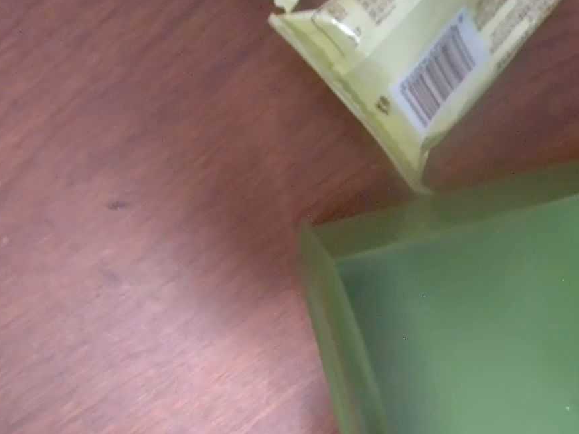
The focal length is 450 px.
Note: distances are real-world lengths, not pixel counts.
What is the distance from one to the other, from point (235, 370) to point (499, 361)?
3.57 inches

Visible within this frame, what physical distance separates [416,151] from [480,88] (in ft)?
0.080

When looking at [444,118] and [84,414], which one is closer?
[444,118]

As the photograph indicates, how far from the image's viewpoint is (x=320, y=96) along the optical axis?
13.1 cm

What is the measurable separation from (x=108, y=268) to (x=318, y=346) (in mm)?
65

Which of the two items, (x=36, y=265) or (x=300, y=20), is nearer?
(x=300, y=20)

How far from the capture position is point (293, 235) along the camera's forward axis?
13.9 centimetres

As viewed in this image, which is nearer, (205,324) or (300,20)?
(300,20)

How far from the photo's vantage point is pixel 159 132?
0.132 m

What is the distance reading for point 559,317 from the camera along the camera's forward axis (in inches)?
5.59

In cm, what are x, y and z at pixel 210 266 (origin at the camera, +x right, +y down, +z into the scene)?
(-2.2, 1.4, 14.0)

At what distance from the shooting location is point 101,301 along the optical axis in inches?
5.54

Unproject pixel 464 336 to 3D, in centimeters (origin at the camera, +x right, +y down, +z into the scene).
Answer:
(5.9, 3.8, 14.1)

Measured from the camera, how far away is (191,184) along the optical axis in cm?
13.5

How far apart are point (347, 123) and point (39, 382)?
114mm

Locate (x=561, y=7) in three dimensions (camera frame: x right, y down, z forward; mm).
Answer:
(83, -60, 131)

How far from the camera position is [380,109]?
0.116 m

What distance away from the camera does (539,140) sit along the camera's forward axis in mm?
138

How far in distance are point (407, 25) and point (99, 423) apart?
0.461 feet

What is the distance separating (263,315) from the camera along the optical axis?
0.145 meters

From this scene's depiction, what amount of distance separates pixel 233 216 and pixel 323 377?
59 mm
